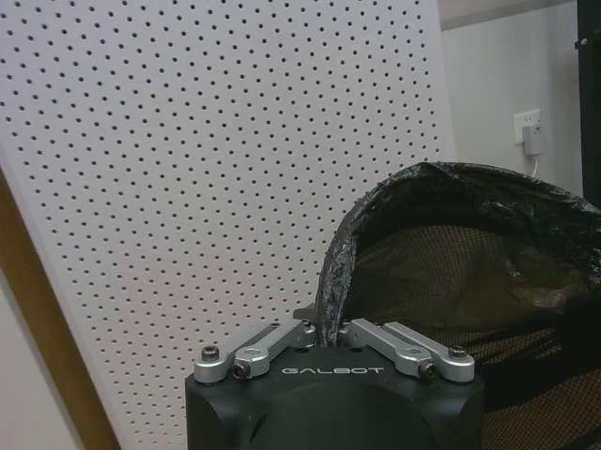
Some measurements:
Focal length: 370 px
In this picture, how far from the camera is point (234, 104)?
41.9 cm
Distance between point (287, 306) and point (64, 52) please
37.9 cm
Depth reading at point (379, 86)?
44.0 cm
